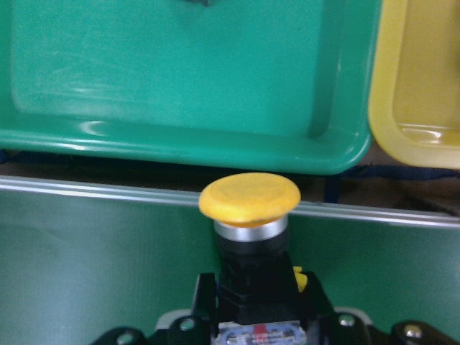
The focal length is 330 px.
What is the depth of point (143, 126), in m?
0.22
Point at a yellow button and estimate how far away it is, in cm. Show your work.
Position in the image: (251, 199)
Edges: (199, 199), (299, 199)
Apparent size = 299 − 199 = 100 px
True size ≈ 4.1 cm
Distance = focal length × true size ÷ apparent size = 330 × 4.1 ÷ 100 = 13.5 cm
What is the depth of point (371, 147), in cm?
22.9
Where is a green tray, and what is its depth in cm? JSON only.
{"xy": [245, 84], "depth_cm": 21.8}
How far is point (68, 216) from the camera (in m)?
0.16
